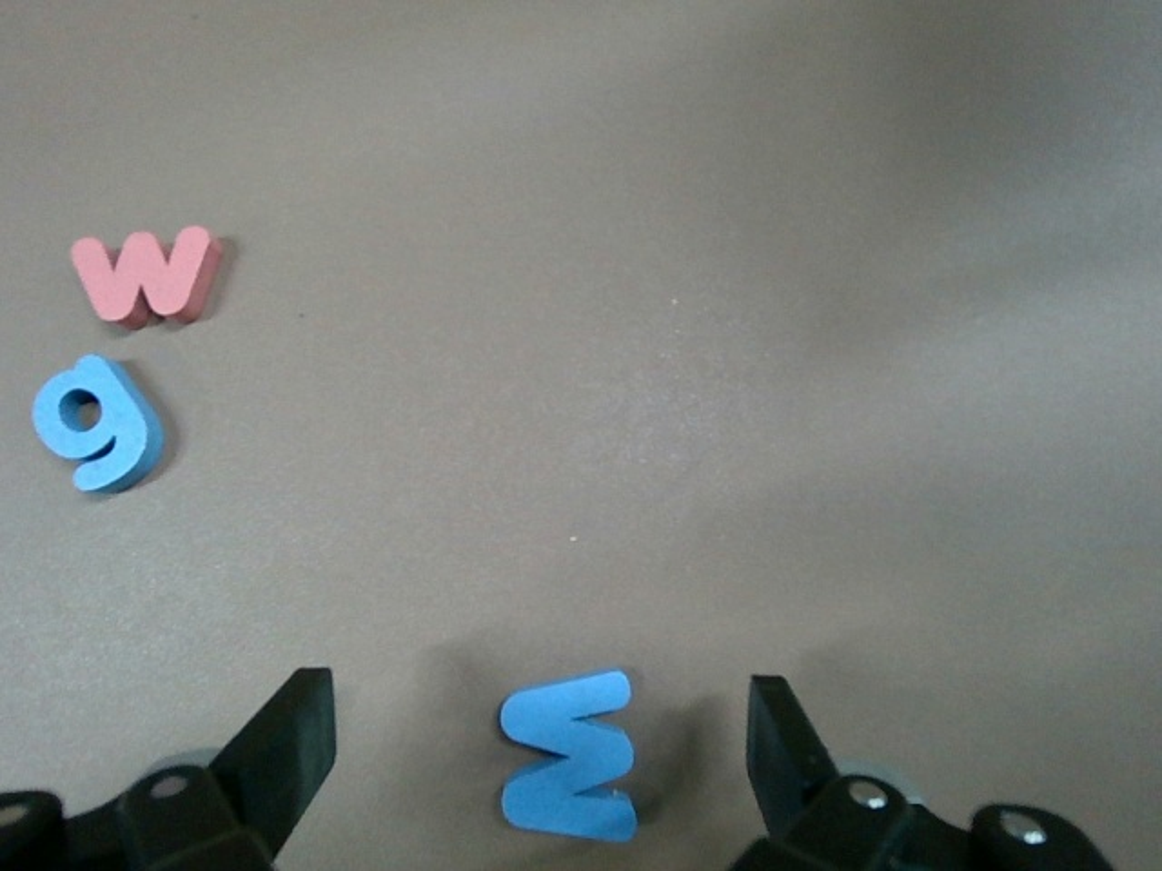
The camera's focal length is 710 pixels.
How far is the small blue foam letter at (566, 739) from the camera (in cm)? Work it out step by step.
Actual size ≈ 3.6 cm
Edges: (565, 679), (569, 835)
Size in pixels = √((569 − 565)² + (835 − 679)²) = 156 px
Distance = focal length × actual size / size in pixels = 710 × 3.6 / 156 = 16.4 cm
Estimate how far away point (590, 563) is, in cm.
18.2
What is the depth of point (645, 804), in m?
0.172
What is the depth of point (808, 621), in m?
0.180
